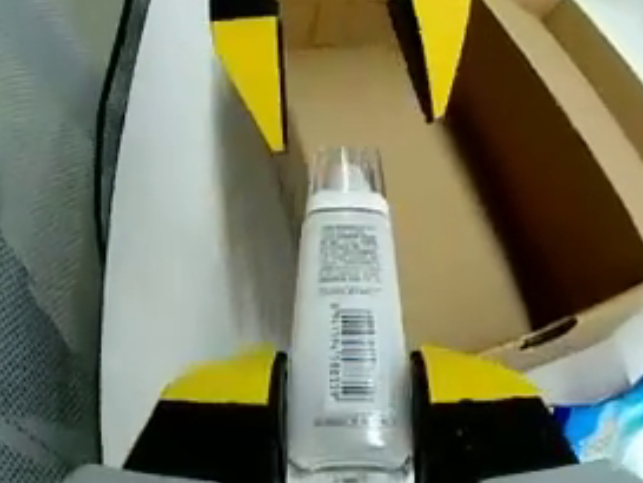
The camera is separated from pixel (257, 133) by 336 mm.
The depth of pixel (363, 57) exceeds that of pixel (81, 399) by 102 mm.
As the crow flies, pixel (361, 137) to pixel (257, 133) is 72 mm.
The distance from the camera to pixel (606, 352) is 272 mm.
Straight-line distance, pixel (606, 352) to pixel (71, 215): 354 mm.
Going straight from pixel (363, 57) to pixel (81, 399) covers 330 mm.
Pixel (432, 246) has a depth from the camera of 300 mm.
